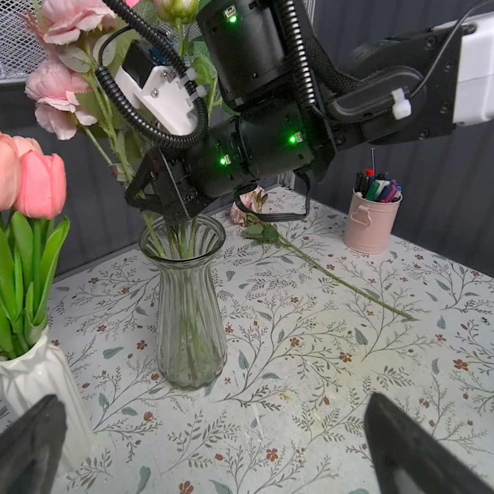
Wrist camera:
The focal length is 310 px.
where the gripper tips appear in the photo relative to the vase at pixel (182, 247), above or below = below
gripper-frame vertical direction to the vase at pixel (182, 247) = down
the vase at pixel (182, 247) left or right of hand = left
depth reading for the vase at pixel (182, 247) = 362mm
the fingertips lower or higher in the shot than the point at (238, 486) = higher
